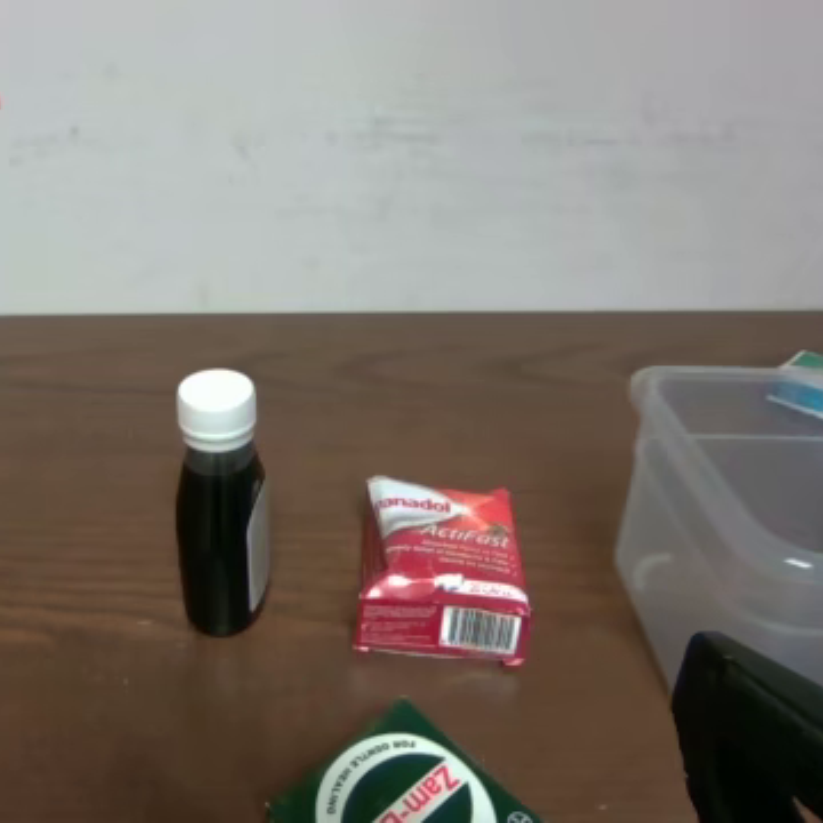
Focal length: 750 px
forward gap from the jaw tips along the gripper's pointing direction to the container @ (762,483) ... 0.202 meters
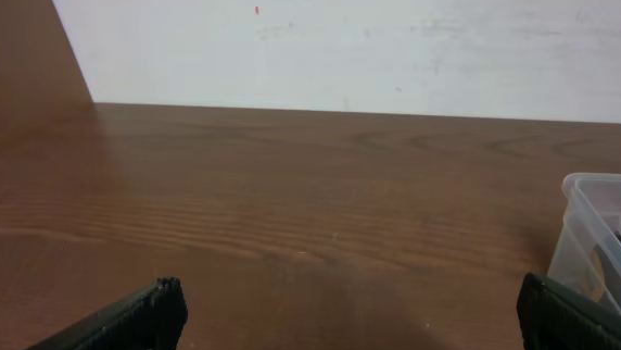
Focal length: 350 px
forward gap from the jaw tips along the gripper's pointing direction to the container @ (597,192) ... 0.158 meters
